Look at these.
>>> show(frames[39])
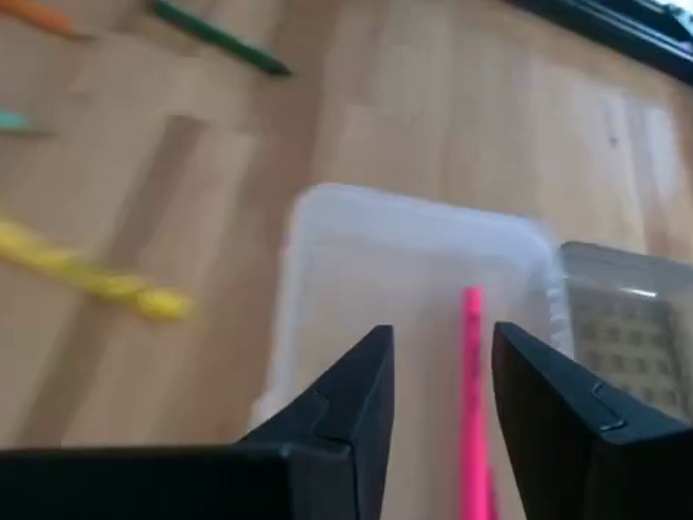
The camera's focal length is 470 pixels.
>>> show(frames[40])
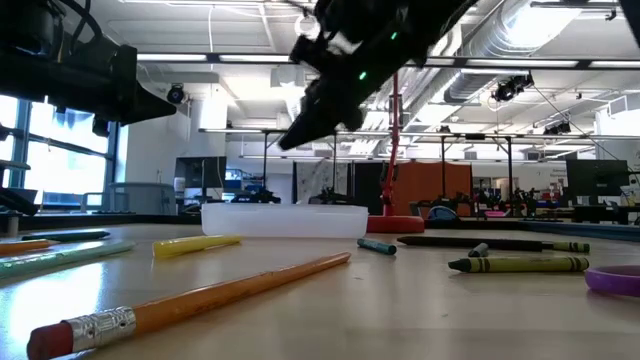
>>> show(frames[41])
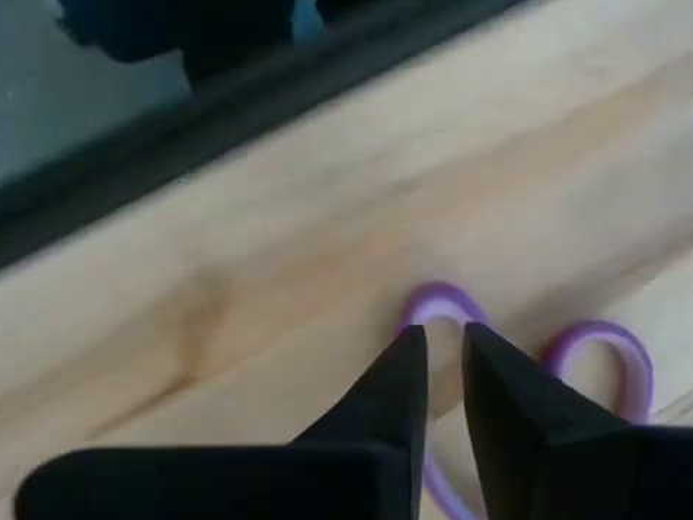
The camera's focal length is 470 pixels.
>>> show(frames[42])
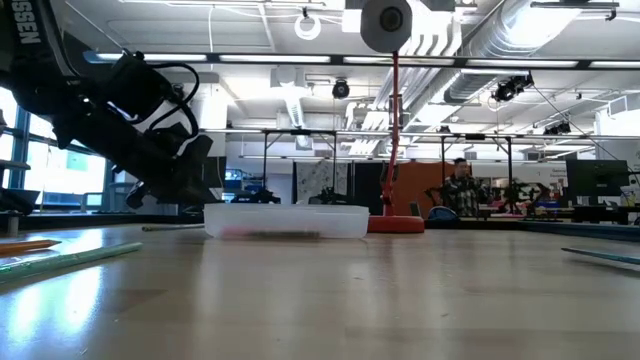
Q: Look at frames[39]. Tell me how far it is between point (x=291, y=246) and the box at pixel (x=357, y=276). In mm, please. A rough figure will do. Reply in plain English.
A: roughly 35 mm
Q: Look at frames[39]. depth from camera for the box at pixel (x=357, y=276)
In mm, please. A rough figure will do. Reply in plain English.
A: It's about 235 mm away.
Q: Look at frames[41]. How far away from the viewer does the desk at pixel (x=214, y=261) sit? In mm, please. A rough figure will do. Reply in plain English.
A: Close to 133 mm.
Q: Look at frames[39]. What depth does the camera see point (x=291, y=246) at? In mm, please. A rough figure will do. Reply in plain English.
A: I'd say 228 mm.
